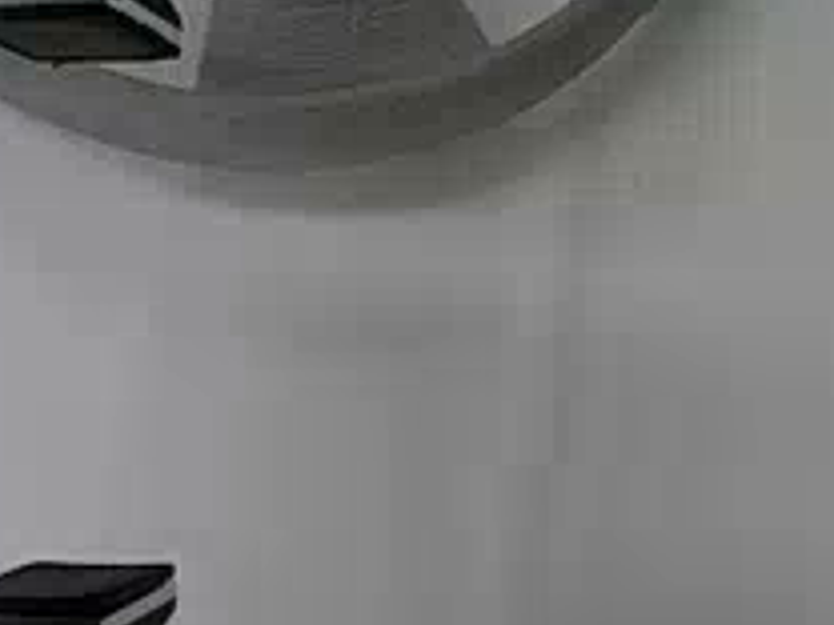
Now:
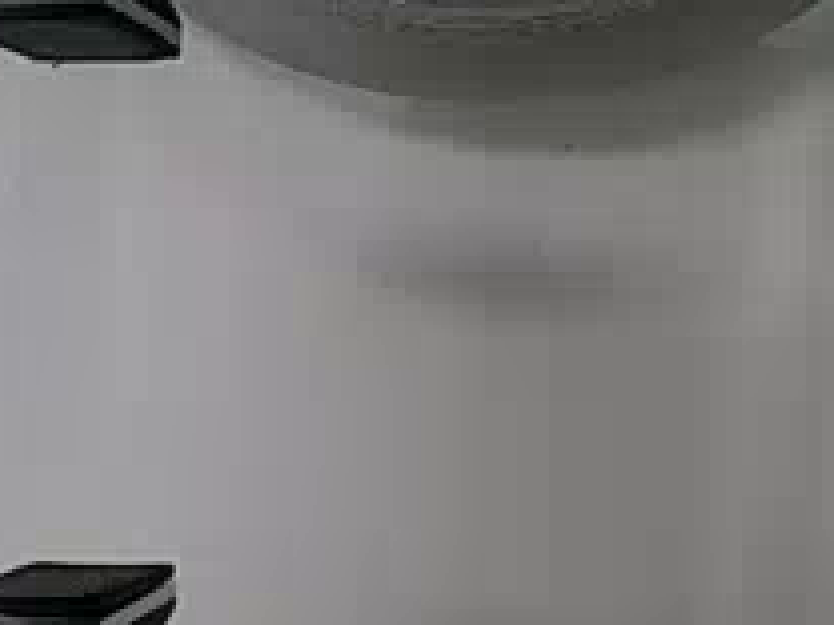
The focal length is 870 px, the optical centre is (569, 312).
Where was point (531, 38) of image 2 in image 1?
[314, 124]
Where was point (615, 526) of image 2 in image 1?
[404, 531]
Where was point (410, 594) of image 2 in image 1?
[222, 605]
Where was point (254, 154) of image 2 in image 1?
[63, 215]
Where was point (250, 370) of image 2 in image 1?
[64, 413]
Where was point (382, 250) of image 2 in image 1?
[189, 300]
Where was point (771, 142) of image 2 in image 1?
[528, 202]
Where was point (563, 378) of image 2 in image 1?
[355, 407]
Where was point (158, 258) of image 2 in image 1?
out of view
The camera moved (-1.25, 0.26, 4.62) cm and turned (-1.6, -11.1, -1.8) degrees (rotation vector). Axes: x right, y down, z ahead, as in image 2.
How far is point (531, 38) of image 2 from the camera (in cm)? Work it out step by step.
Same point in image 1: (314, 124)
Lens distortion: small
With the camera's turn undone = (314, 124) rotated by (1.6, 11.1, 1.8) degrees = (494, 100)
Shift in y = 100 − 38 = 62 px
Pixels from centre = 100 − 312 = -212 px
Depth = (focal length × move down − pixels from centre × move ahead) ÷ shift = (870 × 0.26 − (-212) × 4.62) ÷ 62 = (226.2 − (-979.44)) ÷ 62 = 1205.64 ÷ 62 = 19.4 cm
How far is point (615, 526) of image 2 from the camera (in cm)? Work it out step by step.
Same point in image 1: (404, 531)
Lens distortion: small
With the camera's turn undone = (404, 531) rotated by (1.6, 11.1, 1.8) degrees = (569, 499)
Shift in x = 569 − 615 = -46 px
Pixels from centre = 569 − 569 = 0 px
Depth = (focal length × move right − pixels from centre × move ahead) ÷ shift = (870 × (-1.25) − 0 × 4.62) ÷ (-46) = (-1087.5 − 0) ÷ (-46) = -1087.5 ÷ (-46) = 23.6 cm
